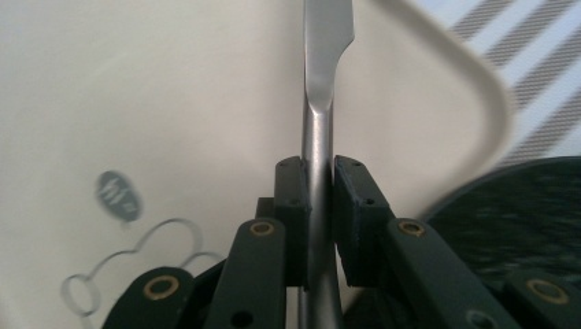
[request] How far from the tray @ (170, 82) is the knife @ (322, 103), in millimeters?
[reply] 101
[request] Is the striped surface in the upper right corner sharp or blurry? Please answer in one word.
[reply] Blurry
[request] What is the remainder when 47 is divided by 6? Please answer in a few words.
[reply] The remainder is five.
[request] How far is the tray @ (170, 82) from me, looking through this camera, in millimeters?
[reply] 169
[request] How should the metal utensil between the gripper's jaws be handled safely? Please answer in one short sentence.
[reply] It should be held firmly by the handle, with the blade kept away from people.
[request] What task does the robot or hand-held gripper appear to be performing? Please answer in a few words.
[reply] Gripping a table knife
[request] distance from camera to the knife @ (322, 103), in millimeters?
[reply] 112
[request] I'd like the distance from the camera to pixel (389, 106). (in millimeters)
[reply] 157
